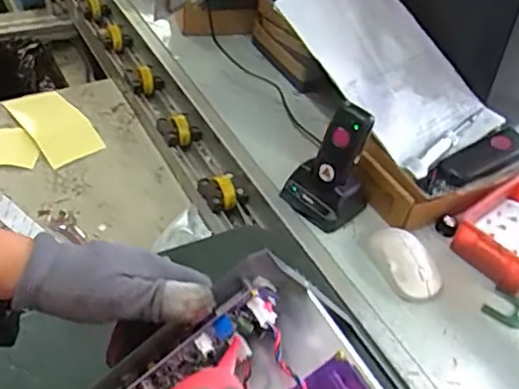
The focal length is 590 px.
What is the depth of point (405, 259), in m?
0.647
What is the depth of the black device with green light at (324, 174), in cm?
70.6
